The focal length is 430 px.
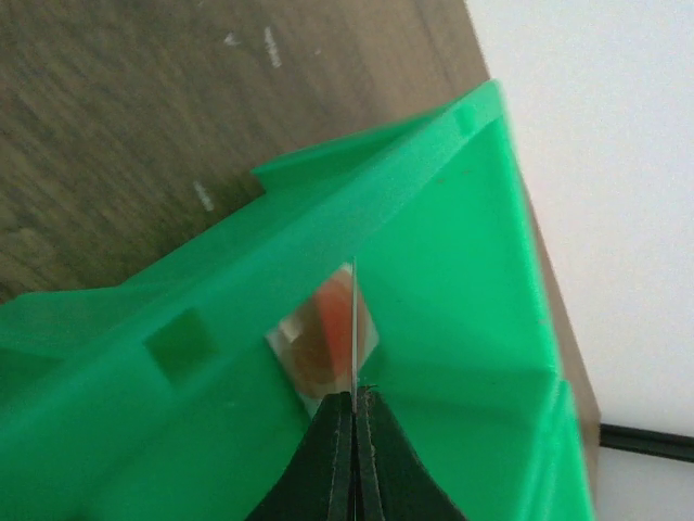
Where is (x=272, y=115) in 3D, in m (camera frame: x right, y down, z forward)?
(-0.030, -0.057, 0.163)

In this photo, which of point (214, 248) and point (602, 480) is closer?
point (214, 248)

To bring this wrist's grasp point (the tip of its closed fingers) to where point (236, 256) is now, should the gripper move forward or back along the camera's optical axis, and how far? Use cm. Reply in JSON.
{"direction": "back", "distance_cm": 3.8}

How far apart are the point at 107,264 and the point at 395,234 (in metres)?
0.098

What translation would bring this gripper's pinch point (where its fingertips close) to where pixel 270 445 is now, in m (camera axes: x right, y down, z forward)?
(-0.029, 0.029, 0.053)

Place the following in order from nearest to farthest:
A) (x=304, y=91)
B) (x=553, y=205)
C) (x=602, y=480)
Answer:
(x=304, y=91)
(x=553, y=205)
(x=602, y=480)

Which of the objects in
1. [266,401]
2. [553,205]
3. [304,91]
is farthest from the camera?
[553,205]

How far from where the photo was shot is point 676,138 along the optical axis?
13.98 inches

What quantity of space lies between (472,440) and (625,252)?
40.6cm

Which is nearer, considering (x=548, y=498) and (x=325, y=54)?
(x=548, y=498)

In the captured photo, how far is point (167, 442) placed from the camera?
119 millimetres

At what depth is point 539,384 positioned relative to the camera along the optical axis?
158mm

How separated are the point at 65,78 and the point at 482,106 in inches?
4.31

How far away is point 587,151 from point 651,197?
0.255ft

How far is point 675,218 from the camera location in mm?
405

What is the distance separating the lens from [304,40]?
0.594 ft

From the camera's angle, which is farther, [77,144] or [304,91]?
[304,91]

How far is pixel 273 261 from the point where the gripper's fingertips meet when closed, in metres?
0.050

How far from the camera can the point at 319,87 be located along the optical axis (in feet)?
0.612

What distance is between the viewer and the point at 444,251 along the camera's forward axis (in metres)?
0.158

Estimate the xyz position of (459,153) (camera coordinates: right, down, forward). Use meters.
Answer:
(0.035, -0.036, 0.137)

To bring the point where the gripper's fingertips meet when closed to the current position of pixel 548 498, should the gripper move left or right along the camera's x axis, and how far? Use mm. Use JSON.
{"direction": "right", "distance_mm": 61}

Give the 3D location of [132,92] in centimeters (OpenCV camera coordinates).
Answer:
(-6.3, -4.9, 12.1)

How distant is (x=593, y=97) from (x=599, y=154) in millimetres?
57

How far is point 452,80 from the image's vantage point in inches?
12.11

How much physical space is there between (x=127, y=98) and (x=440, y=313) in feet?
0.431

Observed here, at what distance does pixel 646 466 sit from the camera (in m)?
0.664
